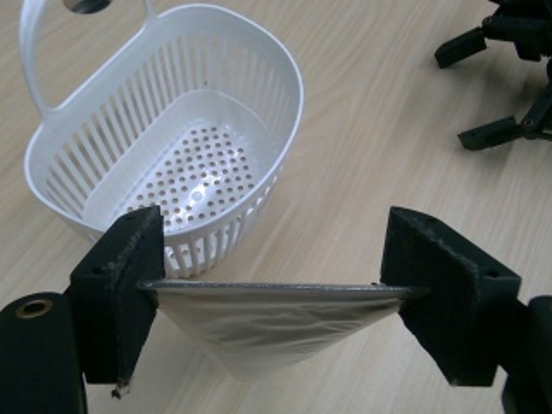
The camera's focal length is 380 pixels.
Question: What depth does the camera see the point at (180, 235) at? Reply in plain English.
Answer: The depth of the point at (180, 235) is 16.9 cm.

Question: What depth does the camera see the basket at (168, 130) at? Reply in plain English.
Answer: The depth of the basket at (168, 130) is 28.9 cm.

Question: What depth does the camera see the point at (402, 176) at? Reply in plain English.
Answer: The depth of the point at (402, 176) is 31.9 cm.

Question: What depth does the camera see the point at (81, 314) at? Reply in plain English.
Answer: The depth of the point at (81, 314) is 6.6 cm.

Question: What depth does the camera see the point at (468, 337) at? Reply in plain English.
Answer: The depth of the point at (468, 337) is 7.3 cm.

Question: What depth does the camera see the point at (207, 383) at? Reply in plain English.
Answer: The depth of the point at (207, 383) is 23.1 cm.

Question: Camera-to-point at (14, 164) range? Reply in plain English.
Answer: The point at (14, 164) is at a depth of 27.6 cm.

